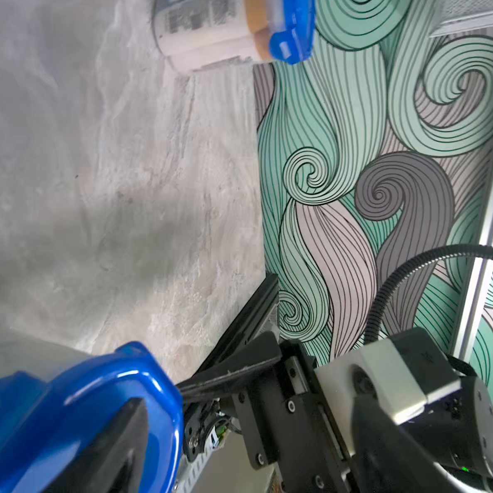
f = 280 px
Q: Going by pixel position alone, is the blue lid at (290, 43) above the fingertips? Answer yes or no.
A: Yes.
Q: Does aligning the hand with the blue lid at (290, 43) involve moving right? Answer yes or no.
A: Yes.
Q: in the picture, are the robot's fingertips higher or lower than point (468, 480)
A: Higher.
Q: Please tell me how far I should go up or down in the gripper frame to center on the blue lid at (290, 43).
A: Up 127 millimeters.
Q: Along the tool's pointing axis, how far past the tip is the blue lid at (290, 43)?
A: 227 millimeters.
